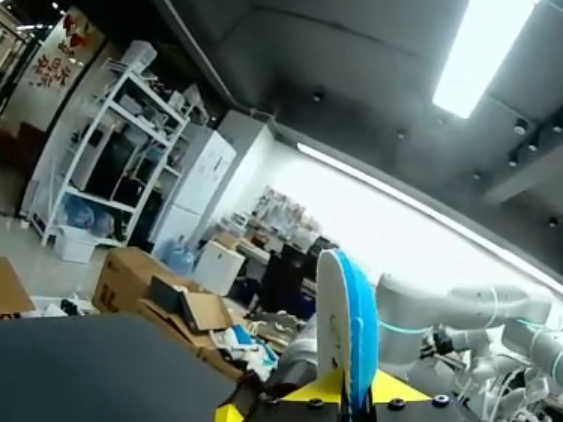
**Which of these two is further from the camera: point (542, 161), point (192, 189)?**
point (192, 189)

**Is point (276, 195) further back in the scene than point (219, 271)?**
yes

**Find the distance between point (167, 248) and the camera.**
4.14 m

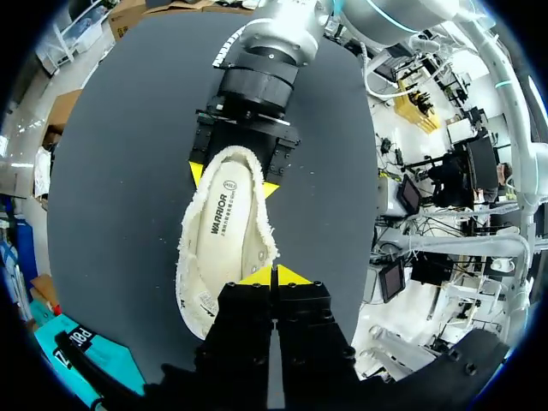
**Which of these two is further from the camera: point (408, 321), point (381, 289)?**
point (408, 321)

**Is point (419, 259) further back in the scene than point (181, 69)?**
yes

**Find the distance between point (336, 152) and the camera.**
0.30 m

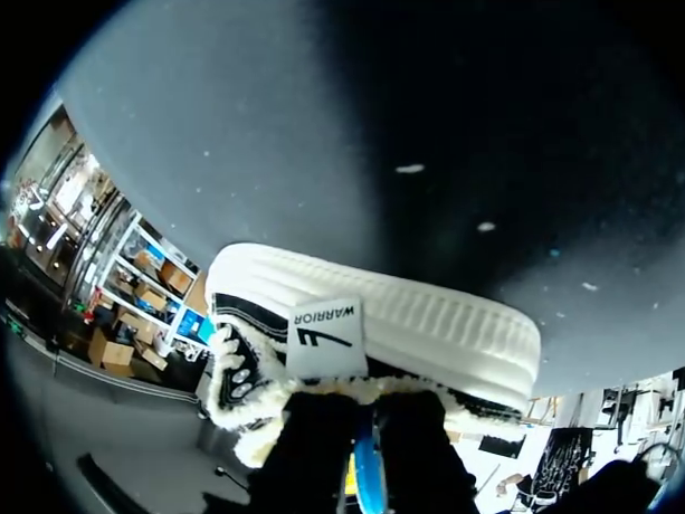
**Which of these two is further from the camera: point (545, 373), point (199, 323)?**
point (199, 323)

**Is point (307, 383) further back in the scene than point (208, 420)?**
no

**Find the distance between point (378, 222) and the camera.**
0.07 m

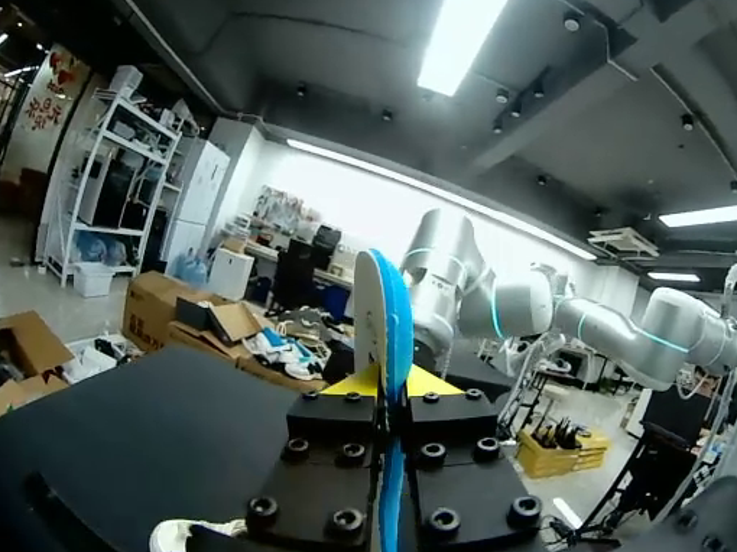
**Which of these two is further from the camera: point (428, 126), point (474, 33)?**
point (428, 126)

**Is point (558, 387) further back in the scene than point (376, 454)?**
yes

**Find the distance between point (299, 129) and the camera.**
4.46 m

